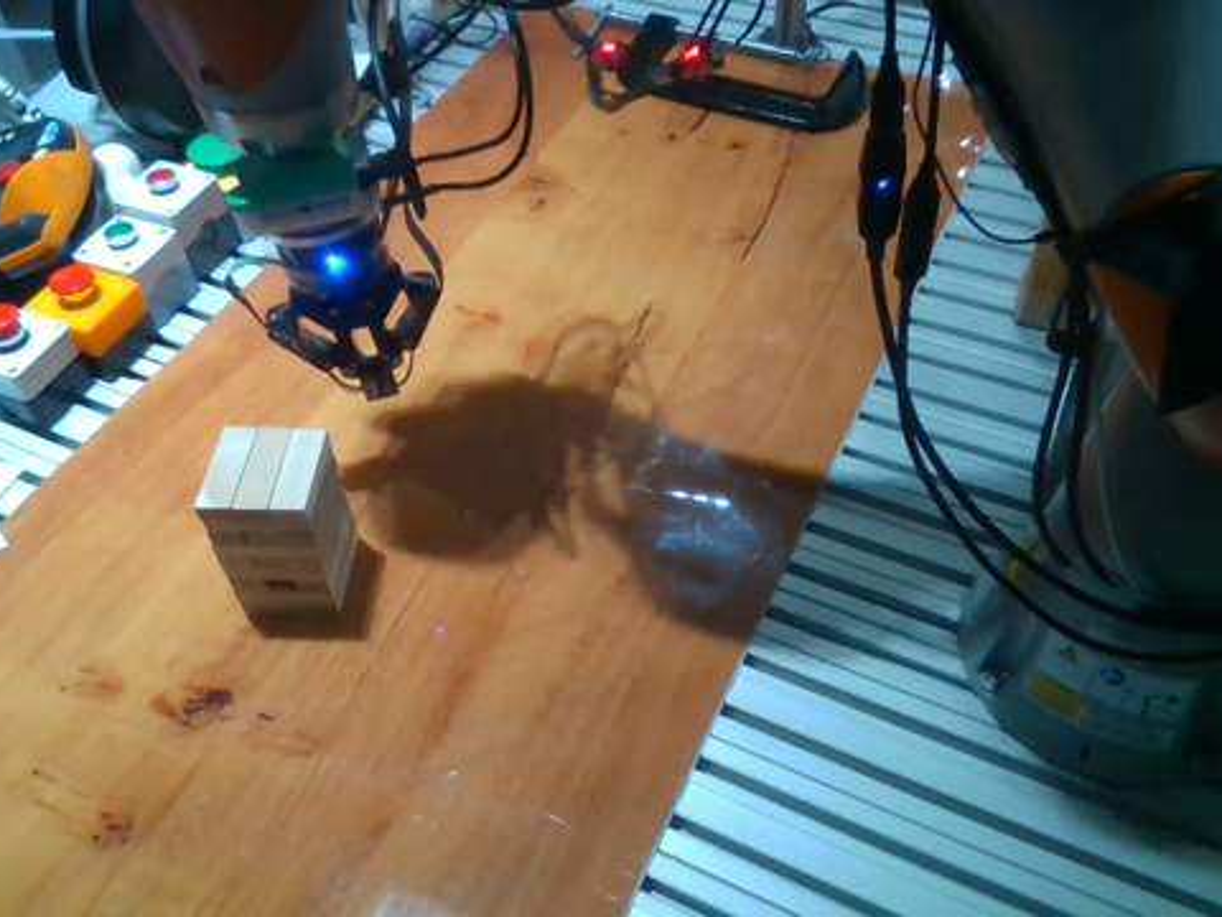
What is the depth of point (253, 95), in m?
0.70
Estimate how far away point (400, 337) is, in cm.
90.7
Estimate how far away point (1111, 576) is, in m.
0.68
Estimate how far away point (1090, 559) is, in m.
0.68
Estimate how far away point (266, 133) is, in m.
0.72
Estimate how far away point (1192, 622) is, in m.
0.67
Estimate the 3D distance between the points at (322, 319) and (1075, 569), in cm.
55.1
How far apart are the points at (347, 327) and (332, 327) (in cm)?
1.2
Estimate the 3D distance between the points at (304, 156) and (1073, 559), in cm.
54.2
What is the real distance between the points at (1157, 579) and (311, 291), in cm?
57.9
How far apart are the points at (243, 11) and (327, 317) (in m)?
0.26
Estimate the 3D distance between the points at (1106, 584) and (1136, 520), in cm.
4.1
